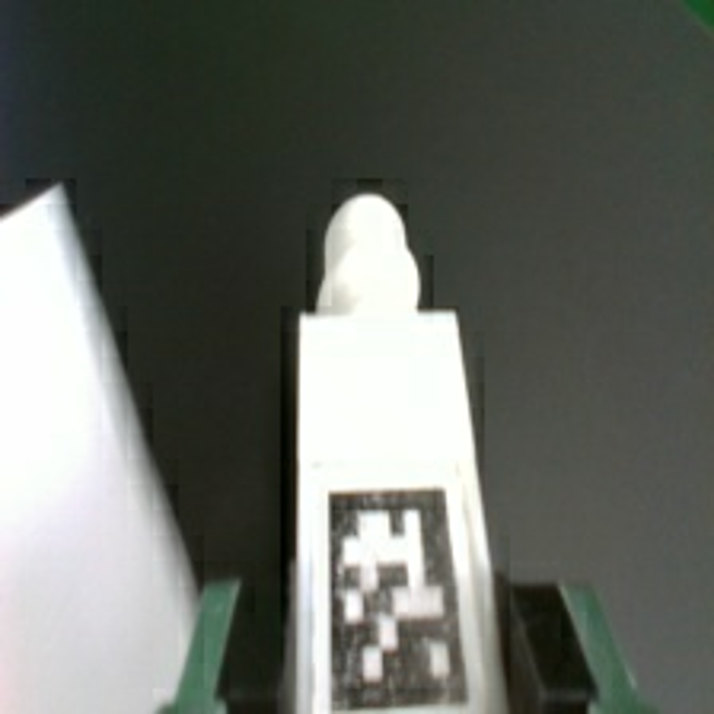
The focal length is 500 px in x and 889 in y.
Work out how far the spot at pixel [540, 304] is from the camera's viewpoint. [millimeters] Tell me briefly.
Somewhere near 171 mm.
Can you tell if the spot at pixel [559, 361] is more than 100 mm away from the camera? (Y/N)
Y.
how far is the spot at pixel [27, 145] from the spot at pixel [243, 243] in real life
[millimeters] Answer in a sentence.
It comes to 81 mm.
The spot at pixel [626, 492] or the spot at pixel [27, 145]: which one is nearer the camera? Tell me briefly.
the spot at pixel [626, 492]
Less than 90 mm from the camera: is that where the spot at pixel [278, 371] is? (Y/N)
N.
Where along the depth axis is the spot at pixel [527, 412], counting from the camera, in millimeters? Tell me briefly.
Maybe 156 mm.
